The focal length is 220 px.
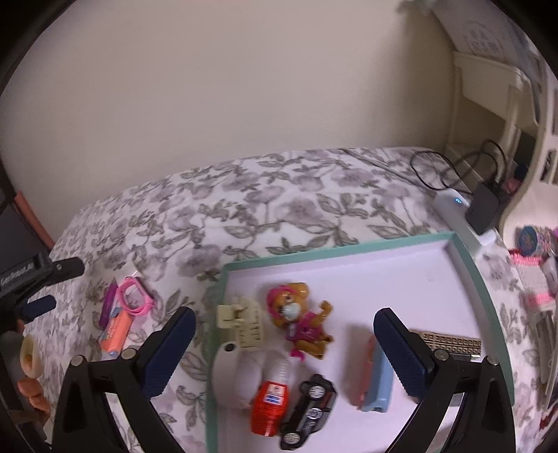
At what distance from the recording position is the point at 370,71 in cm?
32.0

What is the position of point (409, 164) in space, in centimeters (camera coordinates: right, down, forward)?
(25.6, -16.5, 35.9)

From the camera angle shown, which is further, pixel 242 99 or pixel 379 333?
pixel 242 99

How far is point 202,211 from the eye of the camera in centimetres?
35.8

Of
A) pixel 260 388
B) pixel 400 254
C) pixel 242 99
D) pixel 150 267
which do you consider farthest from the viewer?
pixel 242 99

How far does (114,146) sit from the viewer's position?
0.449m

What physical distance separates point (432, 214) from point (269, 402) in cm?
32.1

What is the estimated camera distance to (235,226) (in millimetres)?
313

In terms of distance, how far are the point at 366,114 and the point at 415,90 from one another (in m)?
0.149

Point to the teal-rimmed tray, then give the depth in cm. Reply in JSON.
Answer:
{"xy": [401, 244], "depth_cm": 21.9}

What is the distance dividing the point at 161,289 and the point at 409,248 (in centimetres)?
32.7

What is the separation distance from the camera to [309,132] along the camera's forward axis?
43.6 cm

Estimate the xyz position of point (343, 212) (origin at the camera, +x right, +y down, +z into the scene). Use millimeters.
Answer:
(86, -47, 297)

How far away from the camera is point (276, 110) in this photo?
406 mm

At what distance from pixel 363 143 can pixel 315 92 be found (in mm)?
165

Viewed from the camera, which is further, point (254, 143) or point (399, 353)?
point (254, 143)

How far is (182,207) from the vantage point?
38.3 cm

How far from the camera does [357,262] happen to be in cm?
23.4
